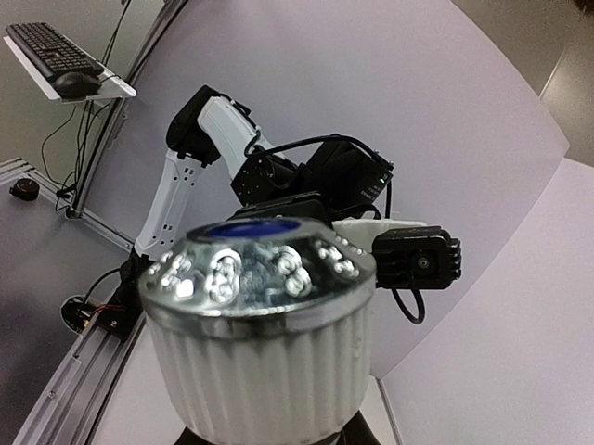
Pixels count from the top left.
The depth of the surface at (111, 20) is 73.7 centimetres.
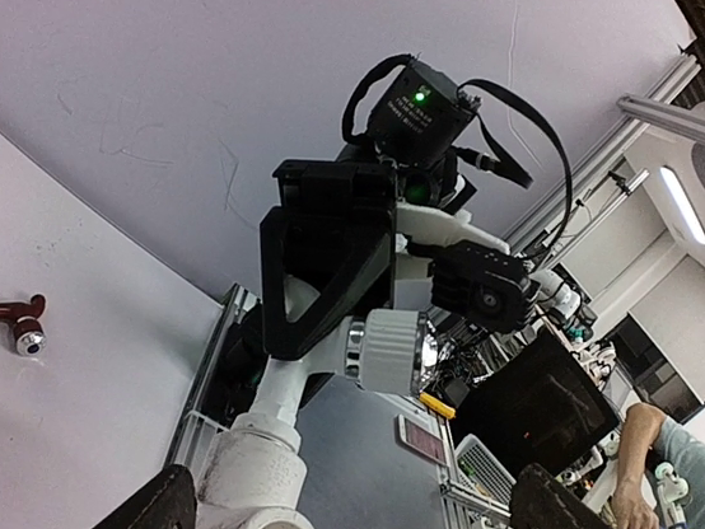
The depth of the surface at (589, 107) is 60.8 centimetres.
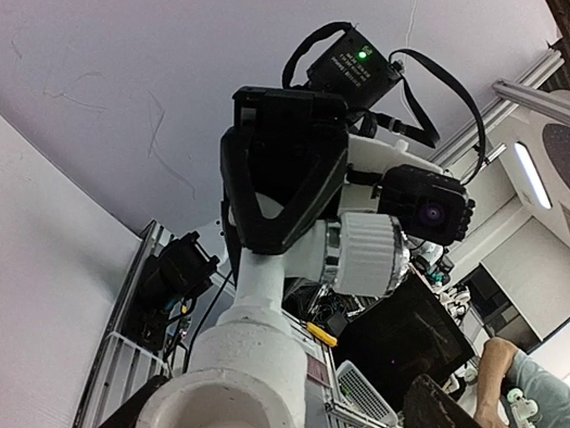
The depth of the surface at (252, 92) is 19.7 centimetres.
